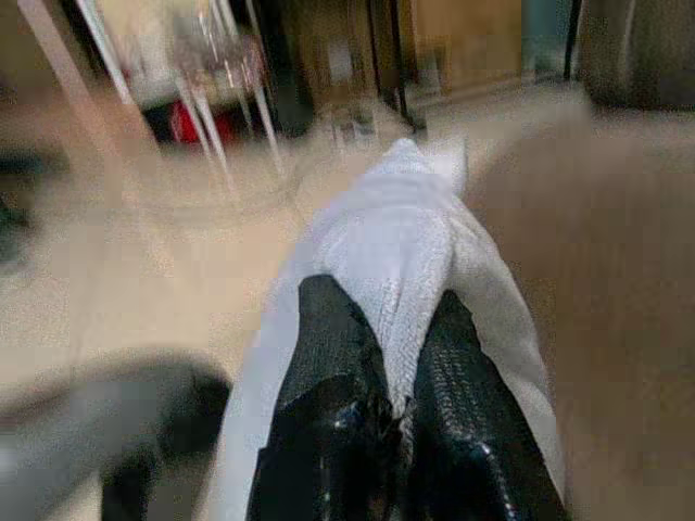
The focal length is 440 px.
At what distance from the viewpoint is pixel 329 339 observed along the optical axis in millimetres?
65

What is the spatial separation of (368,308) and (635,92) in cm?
49.6

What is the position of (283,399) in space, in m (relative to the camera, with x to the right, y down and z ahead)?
(-0.009, 0.020, 0.062)

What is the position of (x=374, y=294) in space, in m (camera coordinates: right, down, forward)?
(0.004, 0.006, 0.072)

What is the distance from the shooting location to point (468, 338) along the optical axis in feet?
0.218

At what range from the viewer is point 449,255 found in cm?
7.6

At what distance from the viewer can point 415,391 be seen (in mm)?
62

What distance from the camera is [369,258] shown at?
0.079 metres

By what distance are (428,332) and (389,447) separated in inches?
0.68

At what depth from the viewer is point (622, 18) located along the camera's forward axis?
1.367ft

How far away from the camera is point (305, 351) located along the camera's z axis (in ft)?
0.212

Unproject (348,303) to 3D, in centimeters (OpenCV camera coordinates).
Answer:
(0.0, 0.8, 7.2)

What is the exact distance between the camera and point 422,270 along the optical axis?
7.3 cm

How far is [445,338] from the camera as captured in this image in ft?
0.215
